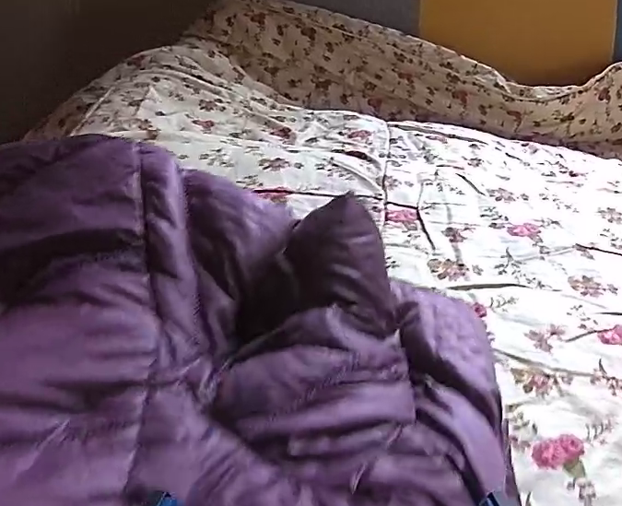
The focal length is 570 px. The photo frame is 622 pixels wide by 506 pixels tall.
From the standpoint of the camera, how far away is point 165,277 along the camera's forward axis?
0.192 meters

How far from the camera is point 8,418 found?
13.3cm

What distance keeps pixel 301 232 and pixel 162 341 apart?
6.5cm

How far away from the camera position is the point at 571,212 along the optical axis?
0.446 metres

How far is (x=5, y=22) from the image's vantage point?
1.459 m

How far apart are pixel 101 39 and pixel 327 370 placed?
157.8 cm

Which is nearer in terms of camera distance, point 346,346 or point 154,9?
point 346,346

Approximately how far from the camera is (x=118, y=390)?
149 millimetres

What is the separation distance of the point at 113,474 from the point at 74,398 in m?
0.029

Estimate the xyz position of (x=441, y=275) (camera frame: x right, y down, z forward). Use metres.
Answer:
(0.086, 0.013, 0.367)

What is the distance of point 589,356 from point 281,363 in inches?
8.95

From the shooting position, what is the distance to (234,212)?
218 mm

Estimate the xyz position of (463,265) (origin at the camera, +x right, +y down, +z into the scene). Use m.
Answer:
(0.104, 0.007, 0.378)

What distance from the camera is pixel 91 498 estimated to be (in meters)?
0.117

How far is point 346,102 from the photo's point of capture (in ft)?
3.415

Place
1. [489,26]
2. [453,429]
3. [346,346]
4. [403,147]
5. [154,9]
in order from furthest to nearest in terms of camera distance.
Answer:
[154,9] → [489,26] → [403,147] → [346,346] → [453,429]

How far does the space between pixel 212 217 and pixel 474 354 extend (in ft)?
0.356

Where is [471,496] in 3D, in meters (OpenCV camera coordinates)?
(0.038, 0.056, 0.120)

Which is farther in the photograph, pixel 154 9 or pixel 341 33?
pixel 154 9

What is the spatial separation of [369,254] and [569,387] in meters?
0.164

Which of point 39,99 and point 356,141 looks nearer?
point 356,141

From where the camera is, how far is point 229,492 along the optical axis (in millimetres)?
121

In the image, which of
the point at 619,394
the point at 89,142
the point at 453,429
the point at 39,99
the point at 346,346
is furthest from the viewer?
the point at 39,99
